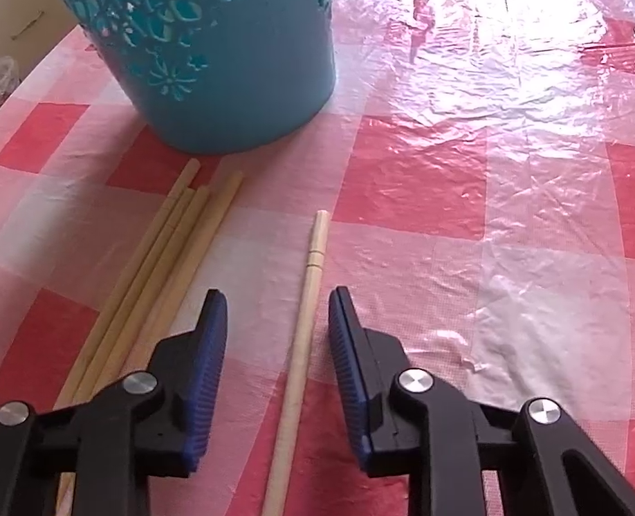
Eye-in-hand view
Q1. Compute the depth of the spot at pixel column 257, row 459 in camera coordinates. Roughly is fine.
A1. Approx. 11 centimeters.

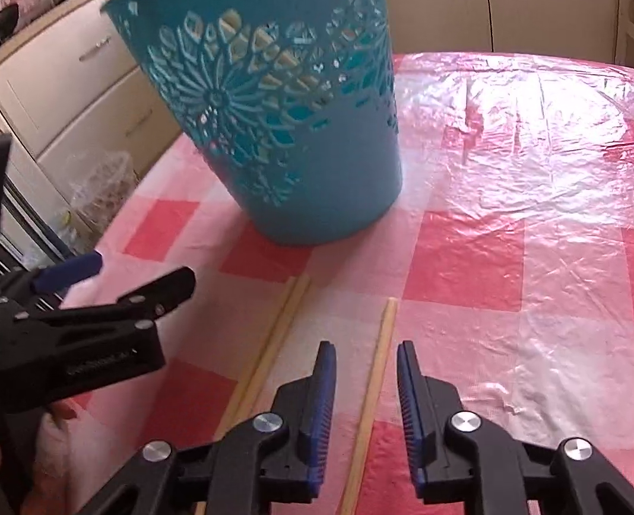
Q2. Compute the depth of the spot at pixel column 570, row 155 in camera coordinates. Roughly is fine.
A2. Approx. 18 centimeters.

